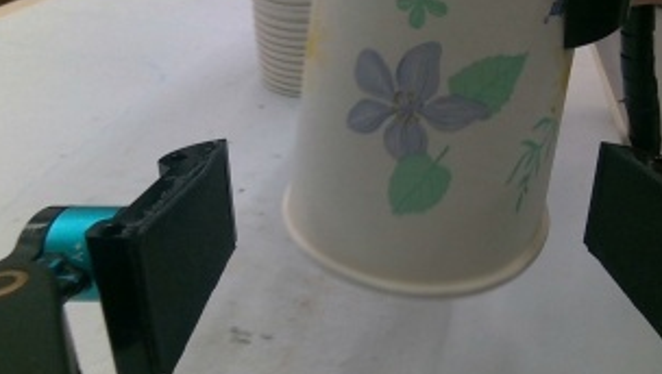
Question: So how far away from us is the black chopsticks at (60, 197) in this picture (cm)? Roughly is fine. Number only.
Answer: not visible

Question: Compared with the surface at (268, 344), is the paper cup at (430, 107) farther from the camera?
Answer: nope

